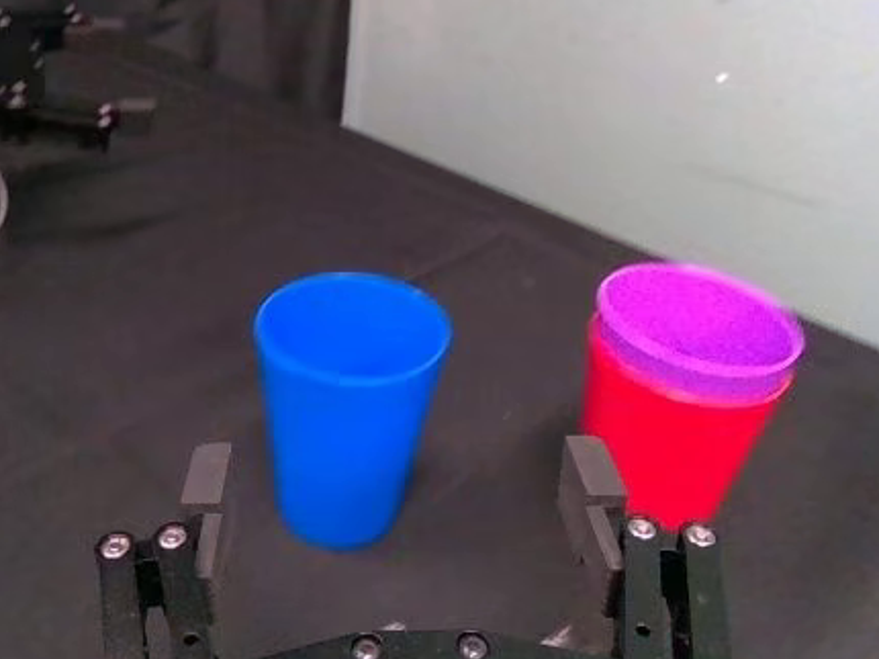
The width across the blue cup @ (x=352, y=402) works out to 56mm.
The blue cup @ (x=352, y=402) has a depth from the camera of 244mm.
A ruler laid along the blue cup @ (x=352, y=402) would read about 97mm.
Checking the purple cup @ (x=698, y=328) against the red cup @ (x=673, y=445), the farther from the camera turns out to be the purple cup.
